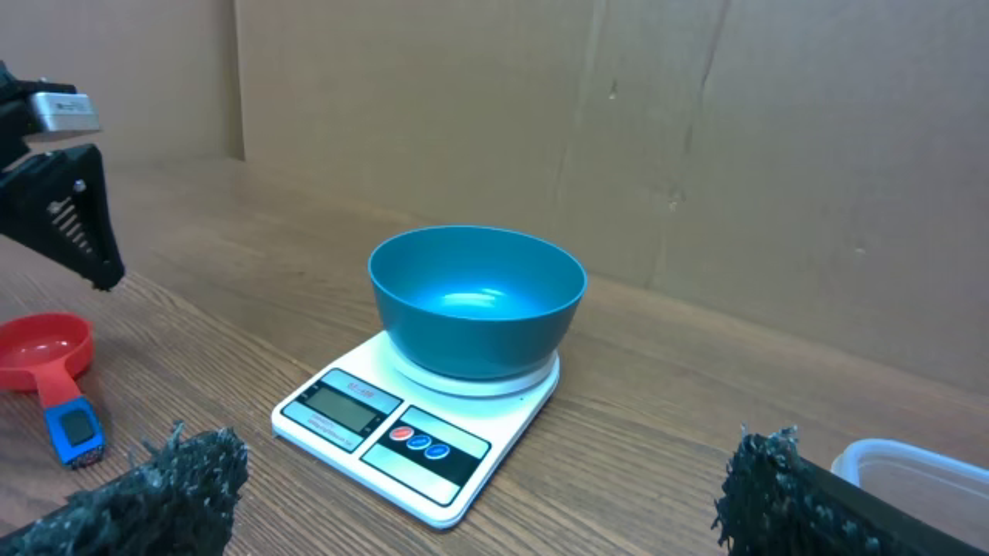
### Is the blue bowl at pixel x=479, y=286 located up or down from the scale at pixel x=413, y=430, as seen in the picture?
up

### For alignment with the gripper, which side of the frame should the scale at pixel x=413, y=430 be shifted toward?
right

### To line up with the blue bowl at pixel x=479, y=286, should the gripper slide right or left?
left

